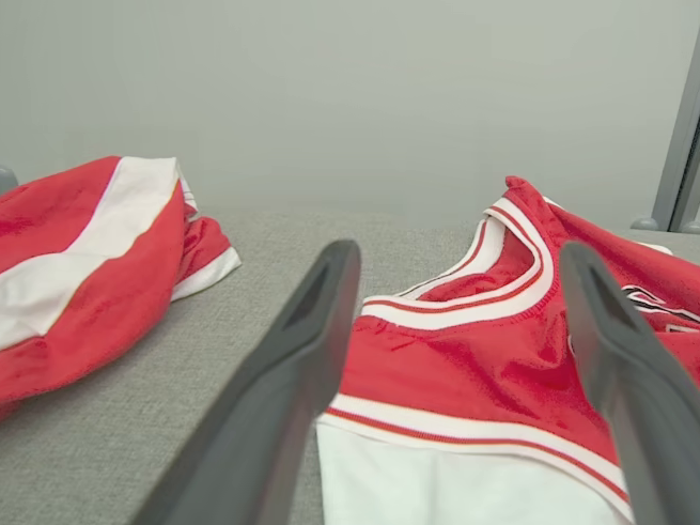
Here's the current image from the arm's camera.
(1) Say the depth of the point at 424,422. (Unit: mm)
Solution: 231 mm
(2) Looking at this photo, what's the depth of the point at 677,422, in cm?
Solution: 6.0 cm
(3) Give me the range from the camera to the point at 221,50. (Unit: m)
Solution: 0.703 m
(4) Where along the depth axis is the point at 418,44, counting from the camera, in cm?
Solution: 63.1 cm
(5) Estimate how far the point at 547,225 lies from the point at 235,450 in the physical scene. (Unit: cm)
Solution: 31.4 cm
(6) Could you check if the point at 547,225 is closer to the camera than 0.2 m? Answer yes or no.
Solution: no
